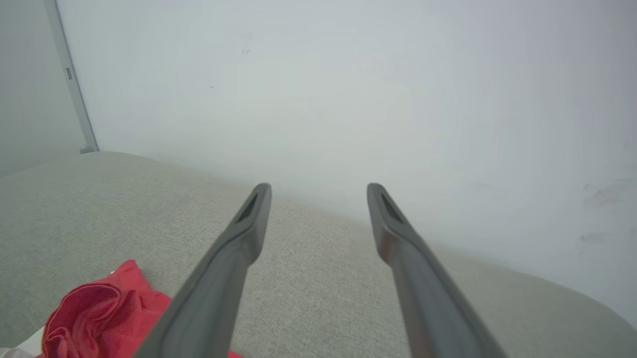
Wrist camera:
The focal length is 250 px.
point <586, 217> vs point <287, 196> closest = point <586, 217>
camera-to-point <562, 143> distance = 39.5 cm
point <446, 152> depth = 47.0 cm
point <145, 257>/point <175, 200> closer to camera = point <145, 257>
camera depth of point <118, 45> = 68.9 cm
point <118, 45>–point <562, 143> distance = 109.1 cm
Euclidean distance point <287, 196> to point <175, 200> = 28.1 cm
